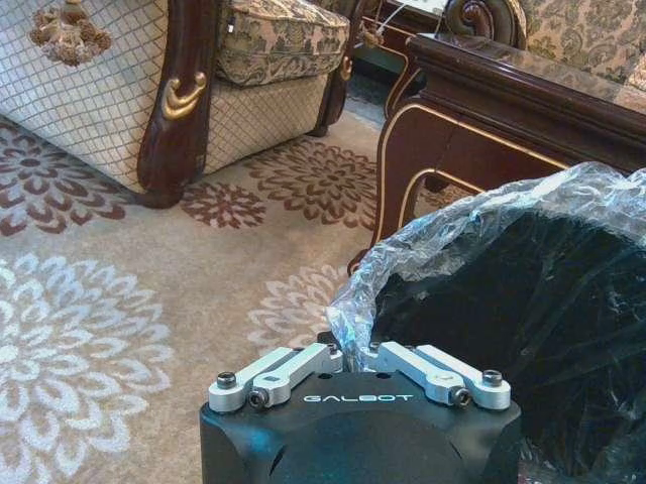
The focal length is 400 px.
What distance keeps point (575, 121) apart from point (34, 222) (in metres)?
0.984

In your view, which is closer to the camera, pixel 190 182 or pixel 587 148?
pixel 587 148

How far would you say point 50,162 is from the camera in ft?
3.174

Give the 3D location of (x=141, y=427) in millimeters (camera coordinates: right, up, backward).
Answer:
(-250, -245, -539)

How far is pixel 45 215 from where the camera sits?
817mm

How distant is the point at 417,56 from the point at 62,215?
2.512ft

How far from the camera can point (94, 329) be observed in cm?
64.0

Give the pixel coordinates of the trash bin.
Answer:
[525,334]

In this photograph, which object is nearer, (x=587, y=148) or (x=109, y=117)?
(x=587, y=148)

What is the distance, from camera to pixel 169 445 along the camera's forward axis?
530 millimetres

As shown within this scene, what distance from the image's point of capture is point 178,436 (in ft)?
1.780

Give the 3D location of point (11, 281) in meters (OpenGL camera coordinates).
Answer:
(-0.531, -0.058, -0.668)

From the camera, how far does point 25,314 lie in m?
0.628

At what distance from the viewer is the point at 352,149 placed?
5.178 feet

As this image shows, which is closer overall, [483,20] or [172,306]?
[172,306]

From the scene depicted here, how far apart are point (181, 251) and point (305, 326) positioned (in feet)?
1.024

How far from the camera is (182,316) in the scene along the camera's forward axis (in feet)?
2.326

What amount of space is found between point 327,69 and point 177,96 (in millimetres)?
587
